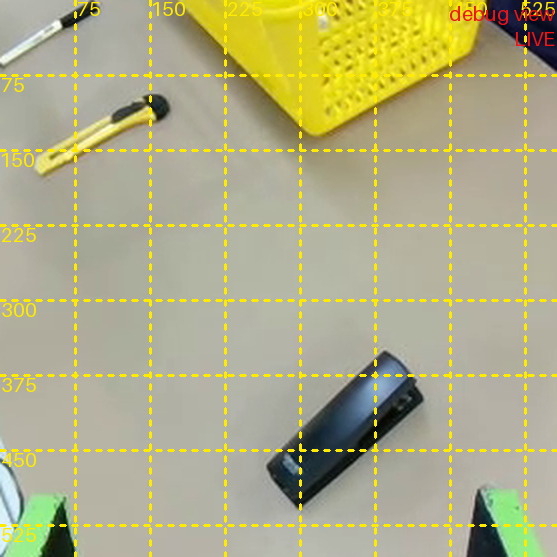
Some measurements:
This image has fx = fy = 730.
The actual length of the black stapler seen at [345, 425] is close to 11.3 centimetres.
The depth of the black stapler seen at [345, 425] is 45.9 centimetres.
